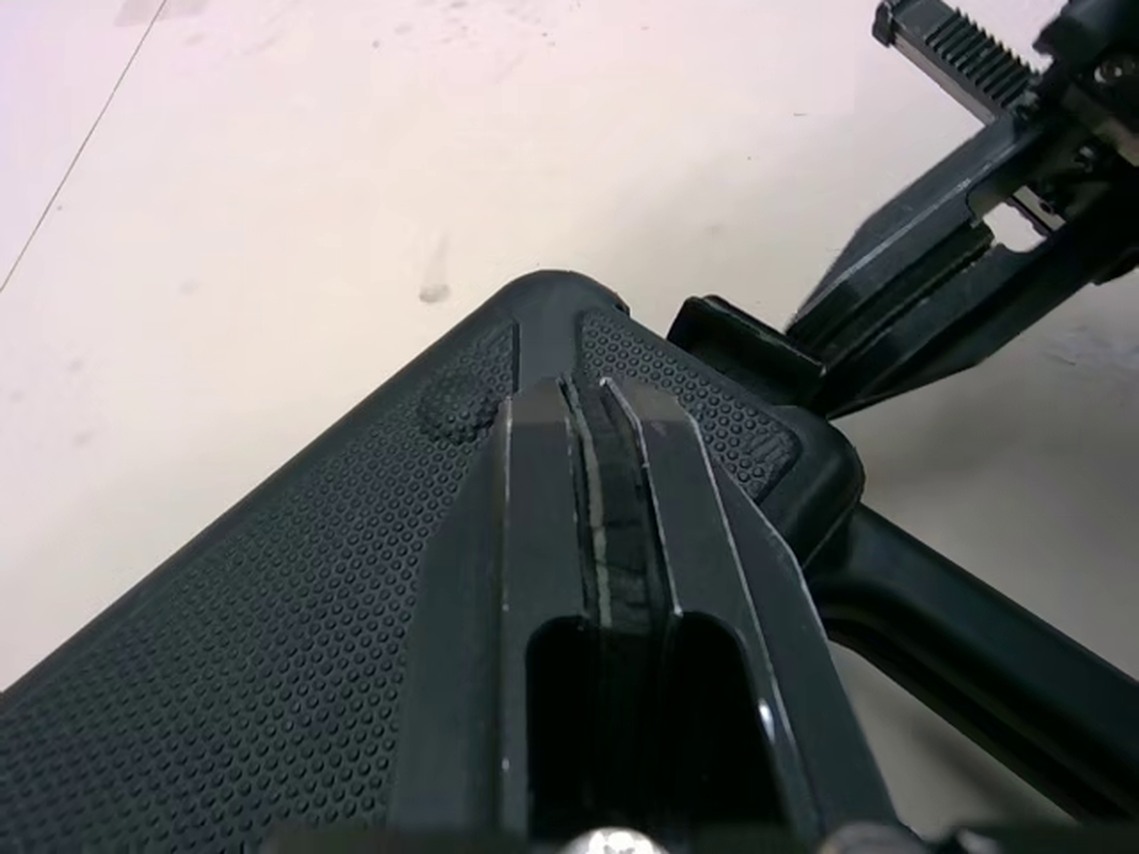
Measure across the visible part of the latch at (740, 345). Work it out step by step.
Real size ≈ 3.0 cm
Endpoints: (681, 310), (815, 391)
Size in pixels = sqrt((815 - 681)^2 + (391 - 310)^2) = 157 px
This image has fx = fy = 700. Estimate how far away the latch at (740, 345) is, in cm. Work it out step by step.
Distance from the camera = focal length * real size / size in pixels = 700 * 3.0 / 157 = 13.4 cm
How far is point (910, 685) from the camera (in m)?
0.113
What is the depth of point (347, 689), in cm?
9.0
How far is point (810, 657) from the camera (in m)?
0.056
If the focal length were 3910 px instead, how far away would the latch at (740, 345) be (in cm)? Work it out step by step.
Distance from the camera = focal length * real size / size in pixels = 3910 * 3.0 / 157 = 74.7 cm
